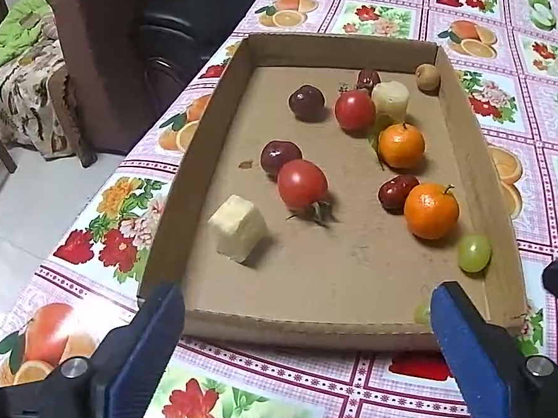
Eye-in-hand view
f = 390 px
**Is it a mistake to try to cover the tomato at (x=355, y=110) with a cloth cut exactly to the outline of the cardboard tray at (x=348, y=284)?**
no

**To slip past the orange at (x=429, y=210) without contact, should the gripper travel along the left or right part of the frame?**
left

**Relative to the orange at (x=429, y=210), is the camera's pointing error a rightward one?**
no

